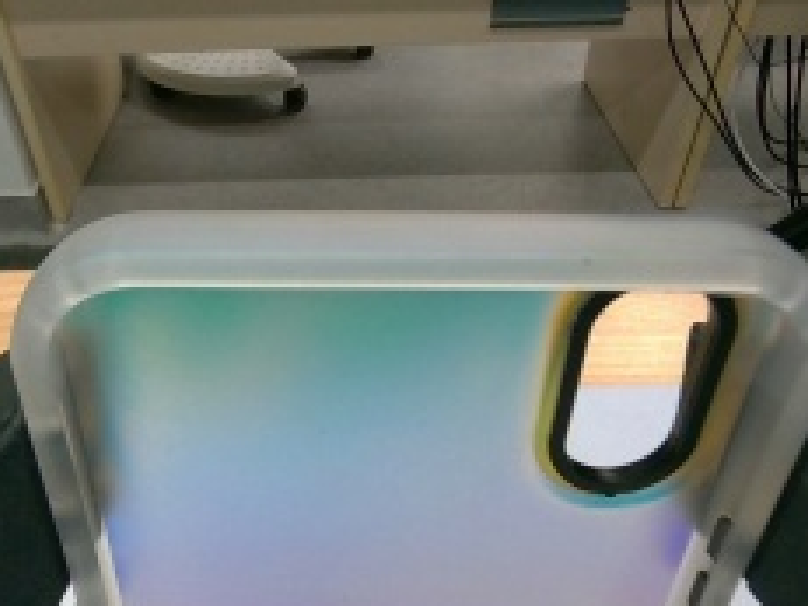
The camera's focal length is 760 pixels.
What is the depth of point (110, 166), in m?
1.65
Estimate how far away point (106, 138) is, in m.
1.74
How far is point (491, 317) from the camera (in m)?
0.07
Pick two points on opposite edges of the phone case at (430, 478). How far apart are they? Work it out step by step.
Physical size: about 7.0 cm
Opposite edges: (47, 478), (785, 478)
Size in pixels = 785 - 47 = 738 px
